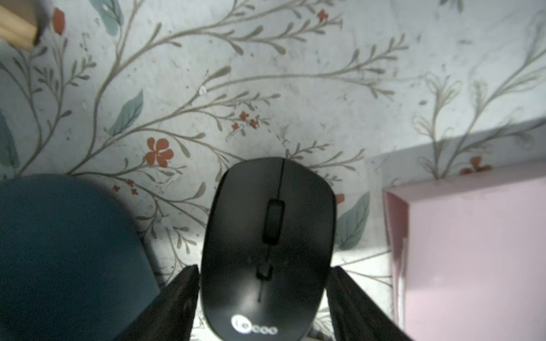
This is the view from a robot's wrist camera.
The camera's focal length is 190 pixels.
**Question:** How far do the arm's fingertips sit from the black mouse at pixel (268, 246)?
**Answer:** It measures 0.025 m.

